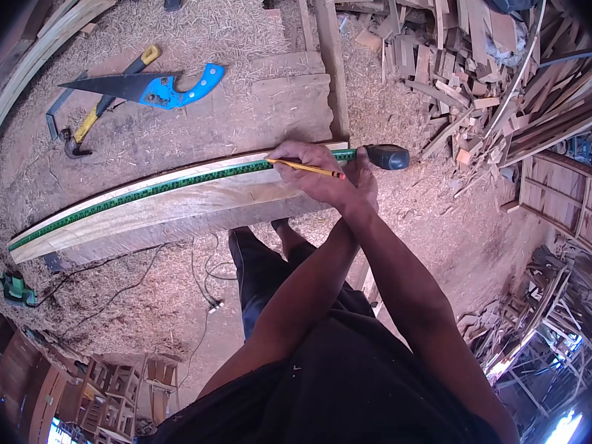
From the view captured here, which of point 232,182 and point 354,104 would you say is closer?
point 232,182

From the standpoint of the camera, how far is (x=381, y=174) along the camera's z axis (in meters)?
1.106

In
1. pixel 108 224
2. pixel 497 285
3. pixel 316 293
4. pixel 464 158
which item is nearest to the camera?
pixel 316 293

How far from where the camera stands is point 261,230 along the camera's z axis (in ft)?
4.256

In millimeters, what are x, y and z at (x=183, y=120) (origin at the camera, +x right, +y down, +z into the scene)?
(-227, -206, 385)

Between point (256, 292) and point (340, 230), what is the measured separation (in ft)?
1.179

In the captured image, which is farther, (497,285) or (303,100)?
(497,285)

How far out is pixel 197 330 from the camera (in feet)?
4.819

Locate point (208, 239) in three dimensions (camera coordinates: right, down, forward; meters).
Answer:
(-0.521, 0.103, 1.282)

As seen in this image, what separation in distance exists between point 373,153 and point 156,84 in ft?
1.512

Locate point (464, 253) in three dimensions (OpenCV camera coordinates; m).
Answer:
(1.579, 0.286, 1.676)

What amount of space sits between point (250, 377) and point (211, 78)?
0.471 metres

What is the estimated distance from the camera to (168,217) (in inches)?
17.38

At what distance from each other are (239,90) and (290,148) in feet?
0.561

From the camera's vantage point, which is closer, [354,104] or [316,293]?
[316,293]

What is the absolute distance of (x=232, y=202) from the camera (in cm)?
45.6

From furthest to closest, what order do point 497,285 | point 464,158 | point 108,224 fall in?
1. point 497,285
2. point 464,158
3. point 108,224

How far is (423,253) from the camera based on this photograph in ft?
5.203

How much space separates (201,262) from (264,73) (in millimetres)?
1201

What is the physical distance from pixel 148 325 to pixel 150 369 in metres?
0.477

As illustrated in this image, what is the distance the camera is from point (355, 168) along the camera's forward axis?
0.440 meters

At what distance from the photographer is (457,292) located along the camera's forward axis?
1.842m

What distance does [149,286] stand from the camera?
1124 mm
